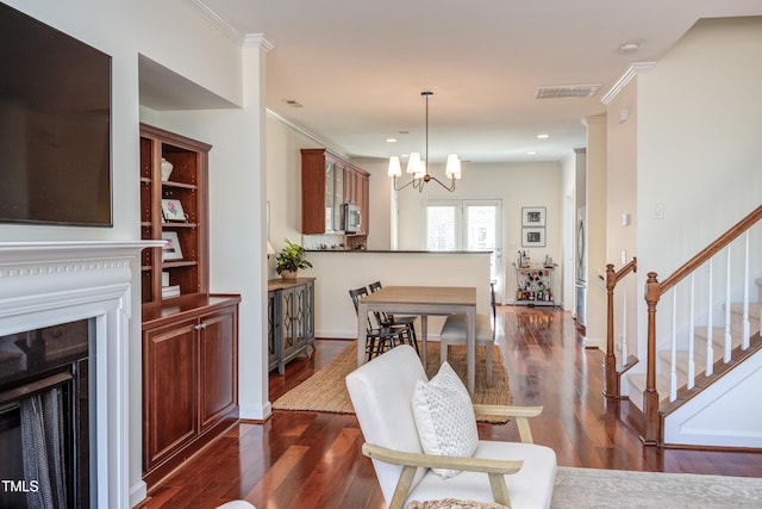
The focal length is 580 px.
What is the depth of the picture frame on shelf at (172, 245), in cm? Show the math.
Edges: (172, 231), (172, 260)
Physical size ≈ 20.1 cm
Apparent size = 260 - 231 = 29 px
Distance from the camera = focal length * physical size / apparent size = 580 * 20.1 / 29 = 402.0 cm
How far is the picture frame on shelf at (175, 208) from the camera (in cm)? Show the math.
Edges: (162, 213), (186, 213)
Physical size ≈ 15.9 cm
Apparent size = 186 - 162 = 24 px
Distance from the camera = focal length * physical size / apparent size = 580 * 15.9 / 24 = 384.2 cm
